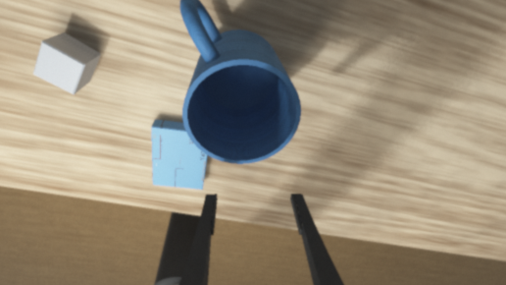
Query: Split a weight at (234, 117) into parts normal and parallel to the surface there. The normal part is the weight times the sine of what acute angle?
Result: 0 degrees
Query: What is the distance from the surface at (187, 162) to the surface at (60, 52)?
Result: 14 cm
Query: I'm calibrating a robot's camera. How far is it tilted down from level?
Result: 54 degrees
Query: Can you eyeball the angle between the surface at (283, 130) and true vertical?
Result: 0 degrees
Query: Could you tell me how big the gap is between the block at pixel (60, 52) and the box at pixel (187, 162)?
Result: 6 cm
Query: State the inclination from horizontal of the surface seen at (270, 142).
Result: 90 degrees
